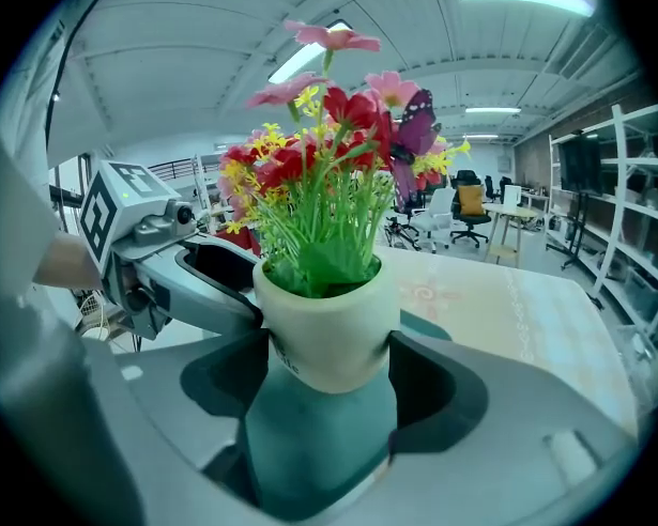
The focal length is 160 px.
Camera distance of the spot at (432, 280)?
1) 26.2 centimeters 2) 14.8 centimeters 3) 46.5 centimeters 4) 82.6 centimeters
1)

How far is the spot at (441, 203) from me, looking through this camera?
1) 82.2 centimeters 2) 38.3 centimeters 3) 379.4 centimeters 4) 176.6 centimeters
4)

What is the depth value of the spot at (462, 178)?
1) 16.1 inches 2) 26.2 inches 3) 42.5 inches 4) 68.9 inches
4)

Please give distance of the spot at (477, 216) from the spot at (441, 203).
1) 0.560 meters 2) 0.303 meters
1)

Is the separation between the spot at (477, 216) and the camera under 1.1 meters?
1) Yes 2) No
2)

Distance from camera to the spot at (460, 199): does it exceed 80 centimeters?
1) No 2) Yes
2)

